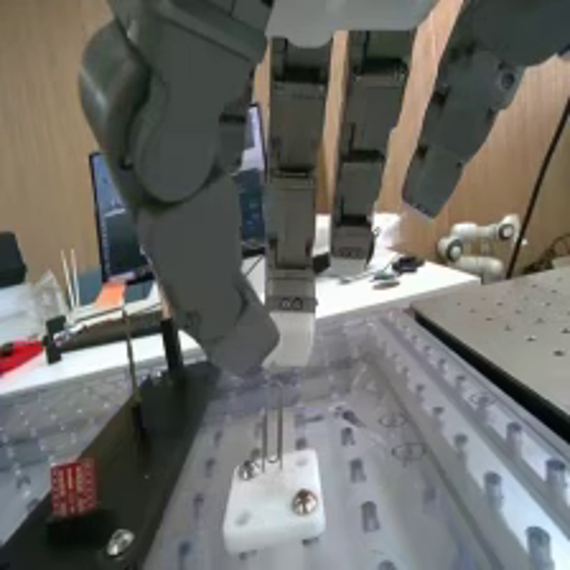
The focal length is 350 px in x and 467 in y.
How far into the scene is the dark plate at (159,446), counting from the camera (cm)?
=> 19.8 cm
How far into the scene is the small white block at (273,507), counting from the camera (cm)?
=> 13.7 cm
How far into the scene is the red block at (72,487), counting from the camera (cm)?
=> 15.0 cm
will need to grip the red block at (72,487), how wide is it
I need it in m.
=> 0.019 m
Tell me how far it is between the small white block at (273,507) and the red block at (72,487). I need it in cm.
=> 8.9 cm
